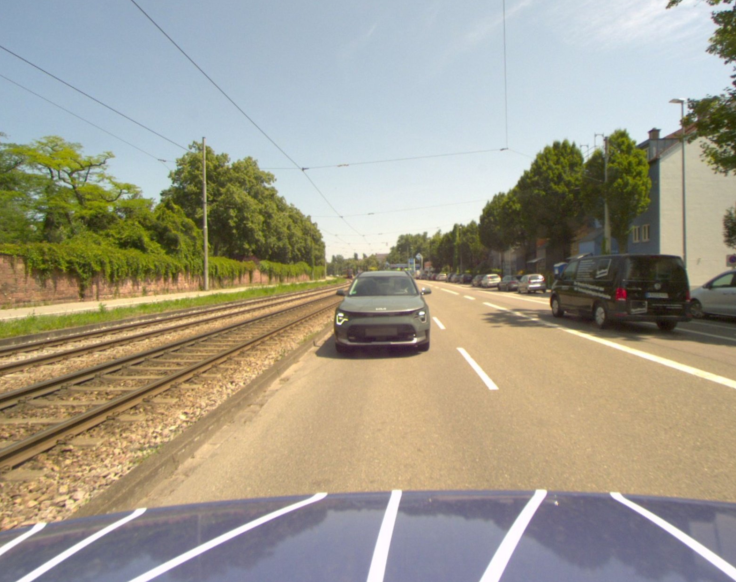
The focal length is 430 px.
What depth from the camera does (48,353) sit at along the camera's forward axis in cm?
999

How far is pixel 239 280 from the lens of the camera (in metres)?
42.5

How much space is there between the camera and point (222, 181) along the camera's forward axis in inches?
1979

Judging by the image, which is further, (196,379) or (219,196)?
(219,196)

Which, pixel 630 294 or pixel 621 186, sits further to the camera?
pixel 621 186

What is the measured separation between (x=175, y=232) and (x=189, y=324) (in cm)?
1631

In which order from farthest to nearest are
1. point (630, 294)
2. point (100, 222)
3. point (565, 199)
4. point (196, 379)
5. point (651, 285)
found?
point (100, 222)
point (565, 199)
point (630, 294)
point (651, 285)
point (196, 379)

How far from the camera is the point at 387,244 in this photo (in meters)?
60.3

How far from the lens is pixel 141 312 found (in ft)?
52.2

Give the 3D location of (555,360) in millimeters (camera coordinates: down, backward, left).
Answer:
(1222, -7354, -3343)

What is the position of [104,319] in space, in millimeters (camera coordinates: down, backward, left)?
(860, -13771, 8012)

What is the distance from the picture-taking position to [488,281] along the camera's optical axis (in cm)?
4706

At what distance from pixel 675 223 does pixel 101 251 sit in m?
34.2

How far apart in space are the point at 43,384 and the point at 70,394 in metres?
1.21

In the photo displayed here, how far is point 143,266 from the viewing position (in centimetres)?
2488

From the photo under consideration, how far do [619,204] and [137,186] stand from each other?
39.2 metres

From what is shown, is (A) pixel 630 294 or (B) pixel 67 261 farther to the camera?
(B) pixel 67 261

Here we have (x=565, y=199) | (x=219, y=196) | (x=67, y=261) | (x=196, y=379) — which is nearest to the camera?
(x=196, y=379)

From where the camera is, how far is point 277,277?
191 feet

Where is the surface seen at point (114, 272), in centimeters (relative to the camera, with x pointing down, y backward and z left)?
(-95, -2234, 1255)

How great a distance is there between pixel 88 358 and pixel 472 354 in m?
7.62

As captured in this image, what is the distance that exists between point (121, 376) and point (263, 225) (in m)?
44.9

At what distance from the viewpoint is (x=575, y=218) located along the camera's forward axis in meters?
36.1
